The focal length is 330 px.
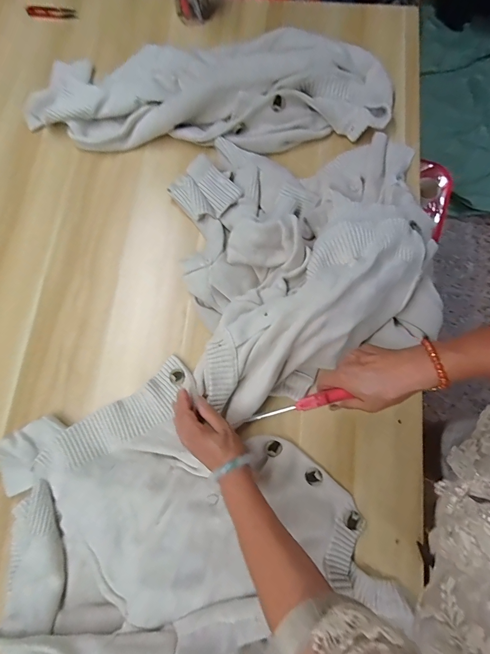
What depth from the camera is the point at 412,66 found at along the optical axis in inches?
26.33

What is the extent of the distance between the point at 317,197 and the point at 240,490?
1.660 ft

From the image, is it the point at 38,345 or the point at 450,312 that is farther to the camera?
the point at 450,312

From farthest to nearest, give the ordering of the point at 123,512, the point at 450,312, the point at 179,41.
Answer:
the point at 450,312 → the point at 179,41 → the point at 123,512

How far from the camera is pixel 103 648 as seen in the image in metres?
0.406

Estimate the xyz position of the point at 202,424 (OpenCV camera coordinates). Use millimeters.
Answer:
(-61, 140, 469)

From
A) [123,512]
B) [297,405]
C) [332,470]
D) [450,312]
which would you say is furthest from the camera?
[450,312]

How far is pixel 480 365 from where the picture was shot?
13.61 inches

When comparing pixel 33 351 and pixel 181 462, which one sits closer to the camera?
pixel 181 462

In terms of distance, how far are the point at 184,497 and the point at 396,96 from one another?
32.91 inches

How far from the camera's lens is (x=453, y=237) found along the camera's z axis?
1371 millimetres

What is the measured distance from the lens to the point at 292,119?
2.084ft

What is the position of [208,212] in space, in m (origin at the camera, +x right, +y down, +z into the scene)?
(-0.067, -0.208, 0.596)

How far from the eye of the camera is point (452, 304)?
1323mm

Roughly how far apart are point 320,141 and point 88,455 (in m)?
0.714

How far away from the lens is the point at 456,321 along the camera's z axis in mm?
1310

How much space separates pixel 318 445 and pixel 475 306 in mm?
1151

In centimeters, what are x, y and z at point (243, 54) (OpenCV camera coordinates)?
(-0.2, -52.8, 63.7)

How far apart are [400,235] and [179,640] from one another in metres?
0.632

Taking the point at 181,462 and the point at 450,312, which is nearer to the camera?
the point at 181,462

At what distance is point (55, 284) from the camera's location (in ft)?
1.955

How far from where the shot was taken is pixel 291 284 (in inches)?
21.22

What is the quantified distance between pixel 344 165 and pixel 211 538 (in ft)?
2.209
